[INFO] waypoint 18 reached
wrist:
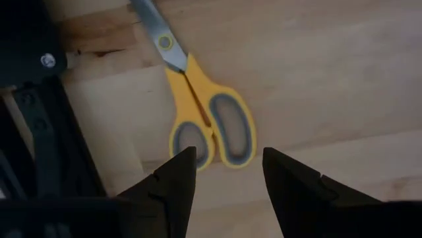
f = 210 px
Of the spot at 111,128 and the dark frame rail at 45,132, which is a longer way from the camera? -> The spot at 111,128.
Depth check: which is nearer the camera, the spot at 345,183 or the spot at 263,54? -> The spot at 263,54.
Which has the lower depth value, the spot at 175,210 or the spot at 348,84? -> The spot at 175,210.
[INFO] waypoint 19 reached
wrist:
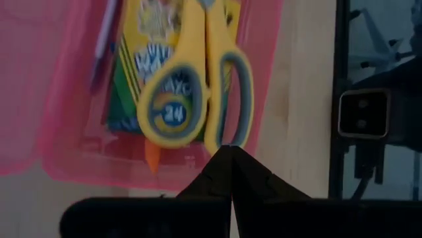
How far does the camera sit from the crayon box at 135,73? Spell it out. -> Twelve centimetres.
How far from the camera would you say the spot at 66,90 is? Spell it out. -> Fourteen centimetres.
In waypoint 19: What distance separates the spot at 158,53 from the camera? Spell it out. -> Twelve centimetres.
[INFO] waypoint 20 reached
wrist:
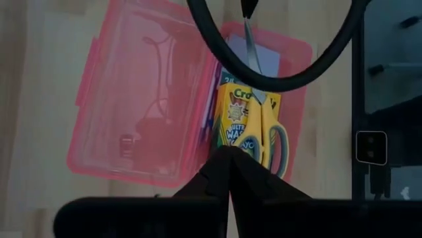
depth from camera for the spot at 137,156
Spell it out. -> Twenty-seven centimetres.
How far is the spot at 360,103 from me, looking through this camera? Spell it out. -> Thirty-two centimetres.
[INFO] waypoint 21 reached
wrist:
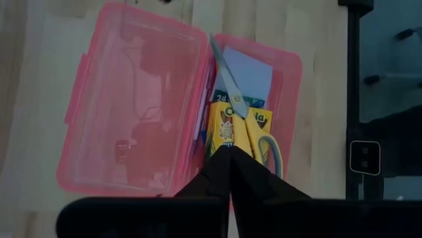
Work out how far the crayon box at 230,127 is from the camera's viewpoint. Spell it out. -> Twenty-five centimetres.
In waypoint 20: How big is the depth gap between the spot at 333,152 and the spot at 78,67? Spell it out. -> Four centimetres.
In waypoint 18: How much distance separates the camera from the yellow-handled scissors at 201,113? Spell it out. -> Seventeen centimetres.
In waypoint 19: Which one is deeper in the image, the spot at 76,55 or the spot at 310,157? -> The spot at 310,157.
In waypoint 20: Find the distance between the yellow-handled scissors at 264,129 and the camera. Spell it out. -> Twenty-five centimetres.
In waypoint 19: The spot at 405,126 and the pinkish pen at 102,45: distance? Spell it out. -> Twenty-five centimetres.
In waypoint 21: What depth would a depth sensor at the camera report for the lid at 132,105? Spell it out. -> Twenty-seven centimetres.
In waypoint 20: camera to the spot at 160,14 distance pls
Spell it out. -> Twenty-eight centimetres.
